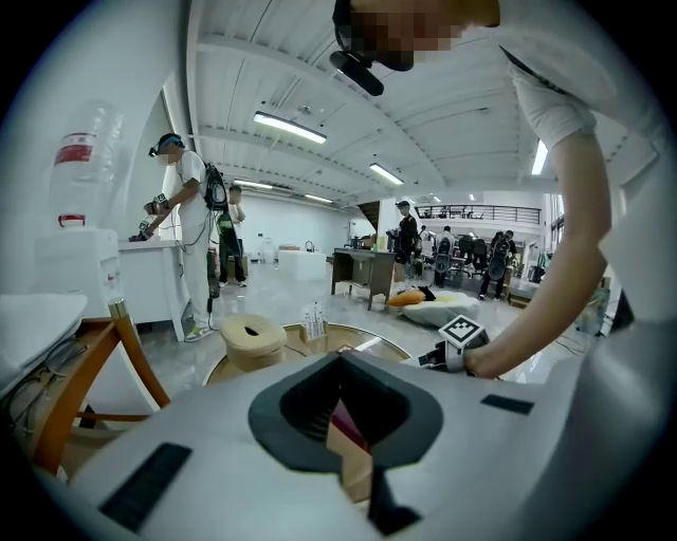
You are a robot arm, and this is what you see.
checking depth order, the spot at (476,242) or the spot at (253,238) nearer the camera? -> The spot at (476,242).
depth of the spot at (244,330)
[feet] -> Approx. 1.3 ft.
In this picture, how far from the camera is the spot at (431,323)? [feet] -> Approx. 5.1 ft.
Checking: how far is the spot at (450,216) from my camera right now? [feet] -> Approx. 16.2 ft.
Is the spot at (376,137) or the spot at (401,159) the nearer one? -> The spot at (376,137).
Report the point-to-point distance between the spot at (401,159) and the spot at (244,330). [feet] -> Approx. 14.4 ft.
